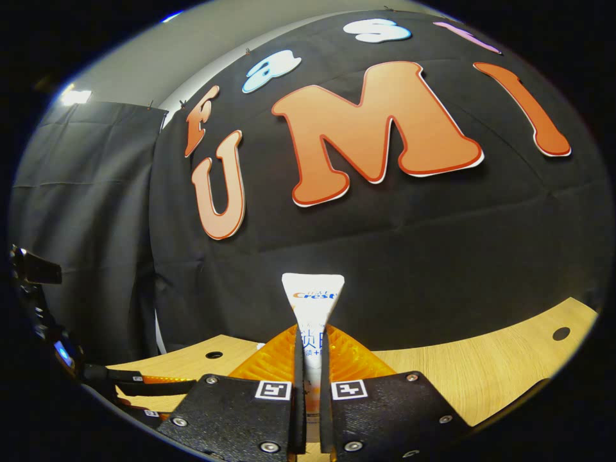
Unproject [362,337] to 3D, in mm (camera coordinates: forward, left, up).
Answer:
(354, -110, -244)

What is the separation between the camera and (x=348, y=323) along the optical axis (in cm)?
36.8

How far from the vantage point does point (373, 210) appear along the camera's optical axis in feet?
1.09

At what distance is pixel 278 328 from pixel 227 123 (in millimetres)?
686

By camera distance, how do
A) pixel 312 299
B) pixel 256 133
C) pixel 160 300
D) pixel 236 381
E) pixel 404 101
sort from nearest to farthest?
pixel 236 381
pixel 312 299
pixel 404 101
pixel 256 133
pixel 160 300

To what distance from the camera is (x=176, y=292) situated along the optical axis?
2.143 ft

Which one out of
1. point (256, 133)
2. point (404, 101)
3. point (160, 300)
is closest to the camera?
point (404, 101)

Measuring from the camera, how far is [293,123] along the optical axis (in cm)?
39.2

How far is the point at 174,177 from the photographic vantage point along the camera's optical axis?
711 mm

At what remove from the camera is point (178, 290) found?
651 mm

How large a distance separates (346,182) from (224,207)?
13.83 inches

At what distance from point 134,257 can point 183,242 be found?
0.872 ft

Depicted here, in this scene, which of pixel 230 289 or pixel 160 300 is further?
pixel 160 300

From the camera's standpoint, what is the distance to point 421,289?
295 mm

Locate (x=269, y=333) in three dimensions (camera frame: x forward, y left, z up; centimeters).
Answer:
(48.5, 10.5, -31.2)

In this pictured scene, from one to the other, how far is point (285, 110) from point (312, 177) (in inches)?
8.34

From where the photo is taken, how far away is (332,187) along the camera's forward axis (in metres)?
0.36

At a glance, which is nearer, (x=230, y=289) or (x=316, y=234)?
(x=316, y=234)

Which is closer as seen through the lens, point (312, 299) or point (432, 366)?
point (312, 299)

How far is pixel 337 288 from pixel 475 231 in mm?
260

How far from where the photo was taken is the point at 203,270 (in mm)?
627

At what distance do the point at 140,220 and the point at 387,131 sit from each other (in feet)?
3.08

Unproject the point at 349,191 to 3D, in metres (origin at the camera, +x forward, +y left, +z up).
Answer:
(0.351, -0.073, 0.079)
